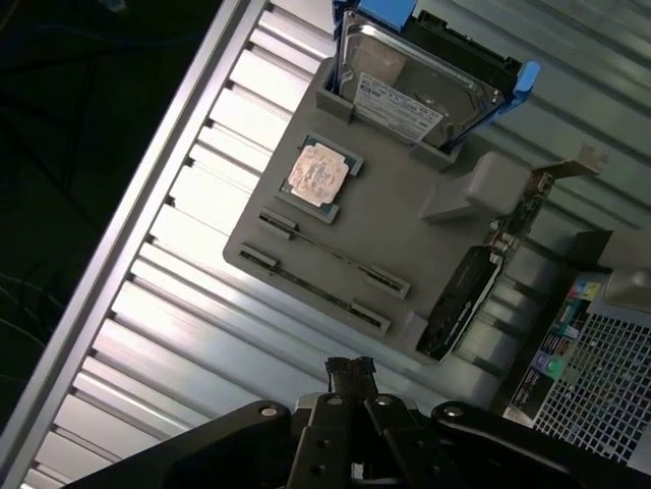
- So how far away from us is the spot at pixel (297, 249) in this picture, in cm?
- About 35.9 centimeters.
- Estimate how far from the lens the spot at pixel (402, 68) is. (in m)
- Approximately 0.233 meters.
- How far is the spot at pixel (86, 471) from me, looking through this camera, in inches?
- Around 14.7 inches.
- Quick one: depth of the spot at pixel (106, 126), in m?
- The camera is 1.142 meters from the spot at pixel (106, 126).
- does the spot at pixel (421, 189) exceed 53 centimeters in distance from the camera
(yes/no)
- no
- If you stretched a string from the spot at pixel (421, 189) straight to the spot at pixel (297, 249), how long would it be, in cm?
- About 12.3 centimeters apart.
